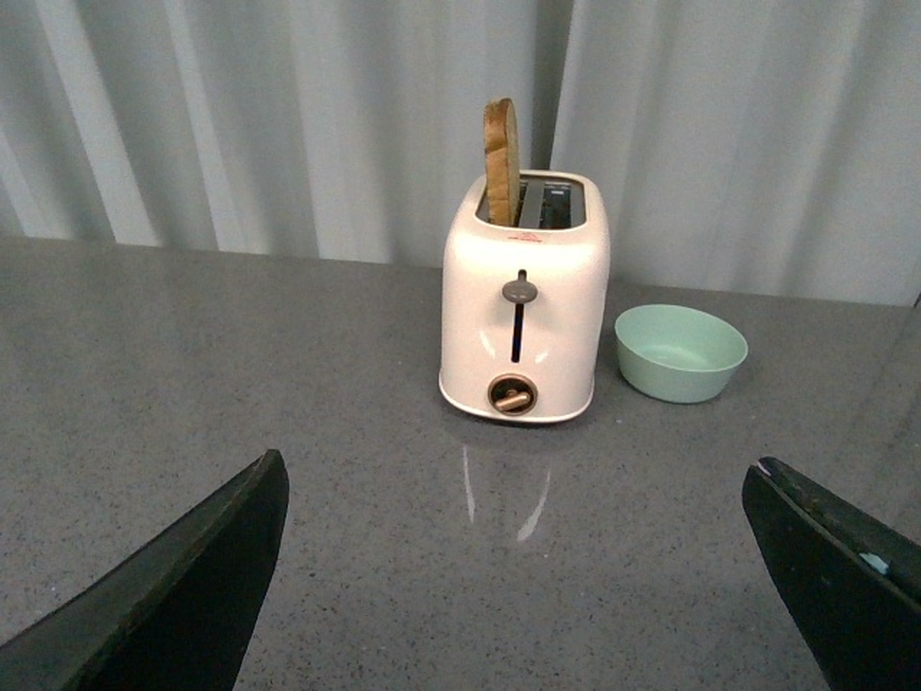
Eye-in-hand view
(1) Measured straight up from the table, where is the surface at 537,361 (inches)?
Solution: 3.0
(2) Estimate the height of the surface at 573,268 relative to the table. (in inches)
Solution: 5.9
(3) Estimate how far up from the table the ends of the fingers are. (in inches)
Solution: 9.3
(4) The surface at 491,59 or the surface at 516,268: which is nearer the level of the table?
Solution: surface at 516,268
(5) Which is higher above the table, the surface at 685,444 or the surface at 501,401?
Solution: surface at 501,401
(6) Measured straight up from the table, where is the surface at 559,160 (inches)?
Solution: 6.2
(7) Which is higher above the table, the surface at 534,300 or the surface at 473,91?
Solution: surface at 473,91
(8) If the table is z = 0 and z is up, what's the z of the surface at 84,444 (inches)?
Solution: 0.0
